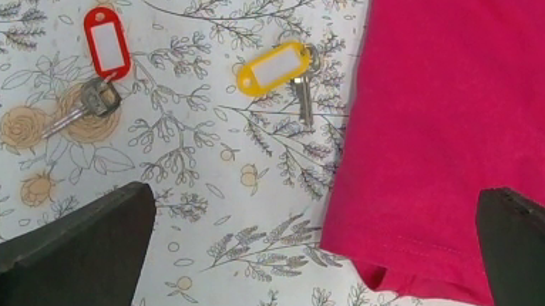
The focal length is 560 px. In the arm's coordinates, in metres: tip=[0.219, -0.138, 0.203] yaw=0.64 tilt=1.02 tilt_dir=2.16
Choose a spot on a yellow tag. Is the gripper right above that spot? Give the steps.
Yellow tag: at (286, 61)
Spot straight below the gripper: (291, 204)
Offset right in the image ≈ -0.005 m
Offset up in the image ≈ 0.089 m
Image right, in the arm's axes = (cos(yaw), sin(yaw)) = (cos(0.64), sin(0.64)) = (0.802, 0.597)
Image up, in the arm's axes = (-sin(yaw), cos(yaw)) = (-0.597, 0.802)
Move = offset right · image right + offset up · image up = -0.005 · (0.802, 0.597) + 0.089 · (-0.597, 0.802) = (-0.057, 0.068) m
Goal = tip + move = (0.219, -0.138) + (-0.057, 0.068) = (0.162, -0.070) m
Distance to move = √((-0.057)² + 0.068²) = 0.089 m
Lined up (within 0.02 m)? 0.089 ≥ 0.02, so no
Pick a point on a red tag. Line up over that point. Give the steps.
Red tag: at (103, 29)
Spot straight below the gripper: (291, 204)
Offset right in the image ≈ -0.120 m
Offset up in the image ≈ 0.108 m
Image right, in the arm's axes = (cos(yaw), sin(yaw)) = (cos(0.64), sin(0.64)) = (0.802, 0.597)
Image up, in the arm's axes = (-sin(yaw), cos(yaw)) = (-0.597, 0.802)
Move = offset right · image right + offset up · image up = -0.120 · (0.802, 0.597) + 0.108 · (-0.597, 0.802) = (-0.161, 0.015) m
Goal = tip + move = (0.219, -0.138) + (-0.161, 0.015) = (0.058, -0.123) m
Distance to move = √((-0.161)² + 0.015²) = 0.162 m
Lined up before moving (within 0.02 m)? 0.162 ≥ 0.02, so no
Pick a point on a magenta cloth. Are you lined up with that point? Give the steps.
Magenta cloth: at (537, 51)
Spot straight below the gripper: (291, 204)
Offset right in the image ≈ 0.152 m
Offset up in the image ≈ 0.095 m
Image right, in the arm's axes = (cos(yaw), sin(yaw)) = (cos(0.64), sin(0.64)) = (0.802, 0.597)
Image up, in the arm's axes = (-sin(yaw), cos(yaw)) = (-0.597, 0.802)
Move = offset right · image right + offset up · image up = 0.152 · (0.802, 0.597) + 0.095 · (-0.597, 0.802) = (0.065, 0.167) m
Goal = tip + move = (0.219, -0.138) + (0.065, 0.167) = (0.284, 0.029) m
Distance to move = √(0.065² + 0.167²) = 0.179 m
Lined up (within 0.02 m)? 0.179 ≥ 0.02, so no
